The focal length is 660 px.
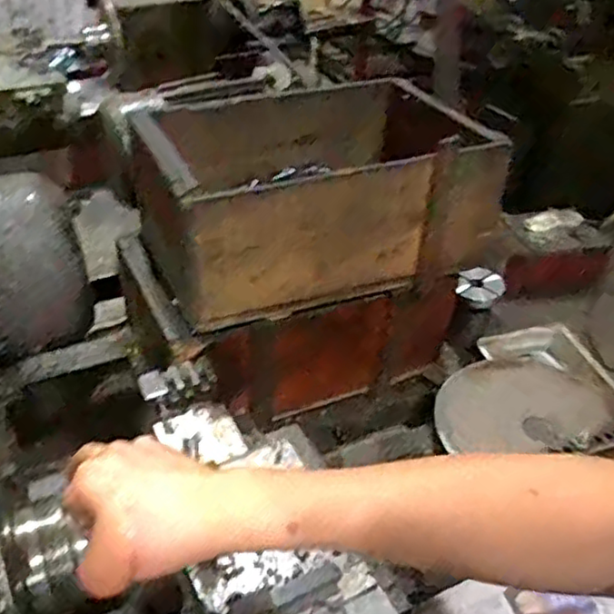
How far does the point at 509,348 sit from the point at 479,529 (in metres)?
0.624

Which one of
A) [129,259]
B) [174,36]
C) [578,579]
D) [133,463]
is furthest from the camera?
[174,36]

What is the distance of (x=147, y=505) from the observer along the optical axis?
0.351 meters

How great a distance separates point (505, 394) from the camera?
663 mm

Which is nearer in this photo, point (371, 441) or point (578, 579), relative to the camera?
point (578, 579)

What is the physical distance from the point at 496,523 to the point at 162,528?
6.78 inches

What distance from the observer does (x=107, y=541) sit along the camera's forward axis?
350mm

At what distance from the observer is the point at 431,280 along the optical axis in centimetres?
76.5

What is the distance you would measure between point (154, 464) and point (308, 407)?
47.1cm

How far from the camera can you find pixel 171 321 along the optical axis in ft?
2.230

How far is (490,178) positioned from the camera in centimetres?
70.7

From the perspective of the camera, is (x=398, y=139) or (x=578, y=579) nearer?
(x=578, y=579)

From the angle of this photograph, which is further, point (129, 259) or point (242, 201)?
point (129, 259)

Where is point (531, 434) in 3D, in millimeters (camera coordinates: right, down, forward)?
(212, 121, 638)

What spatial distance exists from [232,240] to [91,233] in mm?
733

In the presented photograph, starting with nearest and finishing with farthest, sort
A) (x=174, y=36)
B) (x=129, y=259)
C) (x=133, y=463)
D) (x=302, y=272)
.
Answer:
(x=133, y=463) < (x=302, y=272) < (x=129, y=259) < (x=174, y=36)

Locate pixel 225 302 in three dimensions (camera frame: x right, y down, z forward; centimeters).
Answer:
(-8.0, -0.4, 64.8)

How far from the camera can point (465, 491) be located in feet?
1.100

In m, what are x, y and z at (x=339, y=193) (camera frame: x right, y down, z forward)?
(0.031, -0.110, 0.649)

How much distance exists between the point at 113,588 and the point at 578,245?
7.513 ft

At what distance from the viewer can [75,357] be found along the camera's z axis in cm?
89.1

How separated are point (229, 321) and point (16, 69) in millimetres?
790

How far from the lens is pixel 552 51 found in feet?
8.044
